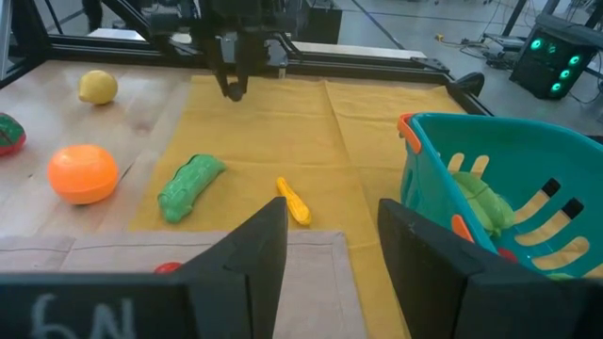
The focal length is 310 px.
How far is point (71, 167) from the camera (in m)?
0.26
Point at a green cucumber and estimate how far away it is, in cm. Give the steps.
Location: (189, 185)
Opposite edges: (174, 175), (198, 195)
Apparent size = √((198 − 174)² + (195 − 175)²) = 31 px
Physical size ≈ 3.0 cm
Distance from the camera = focal length × physical size / apparent size = 310 × 3.0 / 31 = 30.0 cm
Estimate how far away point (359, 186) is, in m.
0.33
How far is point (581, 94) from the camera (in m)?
2.78
